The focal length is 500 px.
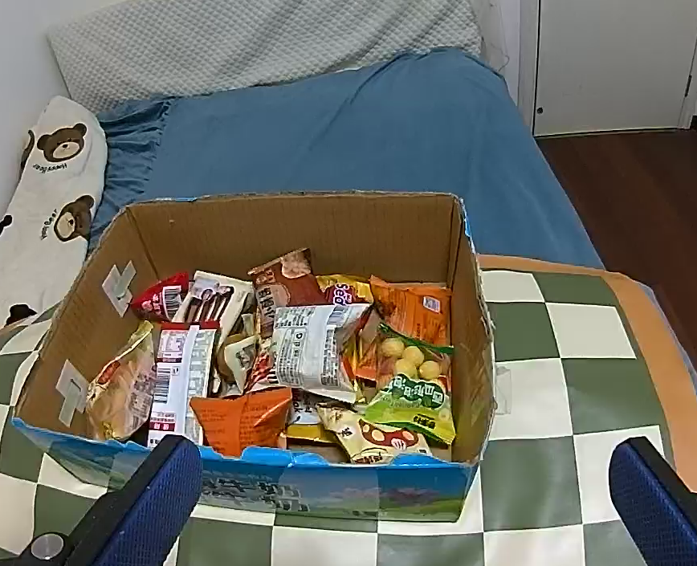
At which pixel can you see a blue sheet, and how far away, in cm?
(344, 139), 124.7 cm

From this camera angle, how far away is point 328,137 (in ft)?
4.150

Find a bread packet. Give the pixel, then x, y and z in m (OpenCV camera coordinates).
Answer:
(123, 388), at (-0.189, 0.085, 0.376)

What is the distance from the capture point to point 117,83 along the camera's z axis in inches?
59.98

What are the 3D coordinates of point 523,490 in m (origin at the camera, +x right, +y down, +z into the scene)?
(0.128, 0.157, 0.333)

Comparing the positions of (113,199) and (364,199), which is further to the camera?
(113,199)

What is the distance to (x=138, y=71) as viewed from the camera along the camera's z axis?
1.504 m

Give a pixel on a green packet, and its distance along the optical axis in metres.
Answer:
(416, 396), 0.346 metres

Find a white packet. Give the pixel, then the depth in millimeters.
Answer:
[315, 352], 353 millimeters

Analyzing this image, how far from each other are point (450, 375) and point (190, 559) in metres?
0.252

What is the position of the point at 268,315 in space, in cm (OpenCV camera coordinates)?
(-6.9, 2.7, 42.3)

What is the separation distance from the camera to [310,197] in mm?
431

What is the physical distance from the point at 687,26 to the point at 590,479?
205.3cm

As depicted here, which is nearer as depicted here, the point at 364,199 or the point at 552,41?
the point at 364,199

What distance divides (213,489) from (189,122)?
1.362 meters

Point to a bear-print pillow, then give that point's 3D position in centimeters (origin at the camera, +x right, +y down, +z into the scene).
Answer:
(38, 203), at (-86.6, -22.1, 117.4)

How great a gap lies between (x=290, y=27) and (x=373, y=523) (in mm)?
1516

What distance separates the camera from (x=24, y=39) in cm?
125.8

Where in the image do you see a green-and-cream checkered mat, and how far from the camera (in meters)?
(568, 396), 0.374 meters

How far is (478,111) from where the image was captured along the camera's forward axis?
122.8 cm

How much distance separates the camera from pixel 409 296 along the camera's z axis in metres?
0.431

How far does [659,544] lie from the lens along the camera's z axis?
74 millimetres

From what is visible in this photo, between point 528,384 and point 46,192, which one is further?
point 46,192
